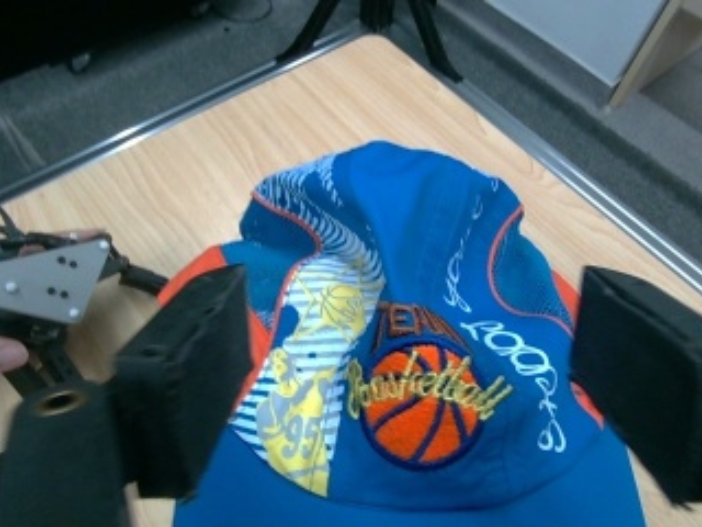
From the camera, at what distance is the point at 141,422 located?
0.066 meters

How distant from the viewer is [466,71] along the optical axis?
1522 millimetres

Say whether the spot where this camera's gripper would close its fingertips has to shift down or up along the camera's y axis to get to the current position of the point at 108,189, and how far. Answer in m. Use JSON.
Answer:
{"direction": "up", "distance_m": 0.080}

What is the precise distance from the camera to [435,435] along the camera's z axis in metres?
0.120

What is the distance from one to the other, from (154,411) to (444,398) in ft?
0.245

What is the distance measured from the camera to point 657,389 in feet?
0.240

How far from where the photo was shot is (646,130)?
4.434ft

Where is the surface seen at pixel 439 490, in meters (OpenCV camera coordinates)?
(0.023, 0.059, 0.122)

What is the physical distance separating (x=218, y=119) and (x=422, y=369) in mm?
483

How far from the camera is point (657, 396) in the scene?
0.240 ft

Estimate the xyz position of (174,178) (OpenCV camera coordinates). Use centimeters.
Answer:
(-17.9, -8.6, 49.1)

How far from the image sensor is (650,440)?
75 millimetres

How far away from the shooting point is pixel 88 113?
1.376 metres

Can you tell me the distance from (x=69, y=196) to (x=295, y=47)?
3.748 ft

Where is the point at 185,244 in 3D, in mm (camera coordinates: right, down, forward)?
(-155, -17, 454)

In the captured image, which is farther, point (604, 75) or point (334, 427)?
point (604, 75)

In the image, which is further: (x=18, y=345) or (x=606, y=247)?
(x=606, y=247)

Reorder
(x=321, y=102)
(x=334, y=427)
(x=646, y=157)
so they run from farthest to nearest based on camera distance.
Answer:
(x=646, y=157)
(x=321, y=102)
(x=334, y=427)

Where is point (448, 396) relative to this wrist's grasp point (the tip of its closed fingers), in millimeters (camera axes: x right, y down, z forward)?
(11, 27, 7)

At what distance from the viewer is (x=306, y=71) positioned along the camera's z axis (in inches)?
22.71

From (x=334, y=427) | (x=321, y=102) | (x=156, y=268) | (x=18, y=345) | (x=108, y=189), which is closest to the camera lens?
(x=334, y=427)

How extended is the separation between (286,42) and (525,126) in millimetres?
800

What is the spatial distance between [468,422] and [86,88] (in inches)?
64.19

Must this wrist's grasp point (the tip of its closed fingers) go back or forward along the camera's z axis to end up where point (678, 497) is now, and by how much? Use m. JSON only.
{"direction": "back", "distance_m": 0.042}

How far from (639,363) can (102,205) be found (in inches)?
19.59

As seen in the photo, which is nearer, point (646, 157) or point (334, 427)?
point (334, 427)

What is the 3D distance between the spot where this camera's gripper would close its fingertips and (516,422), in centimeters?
4.9
